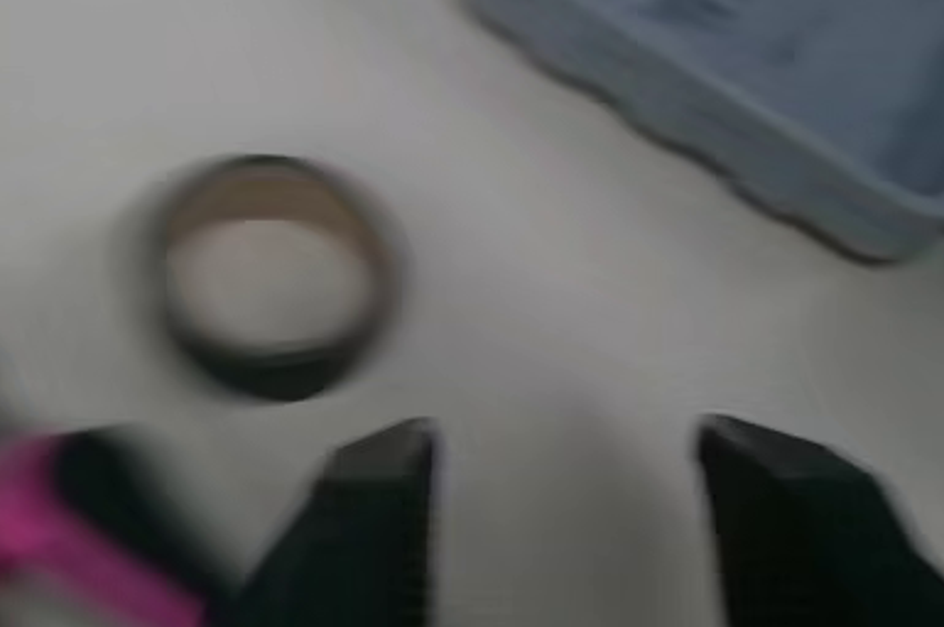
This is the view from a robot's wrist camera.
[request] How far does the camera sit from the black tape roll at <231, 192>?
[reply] 16.7 cm
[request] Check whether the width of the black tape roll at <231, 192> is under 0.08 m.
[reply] Yes
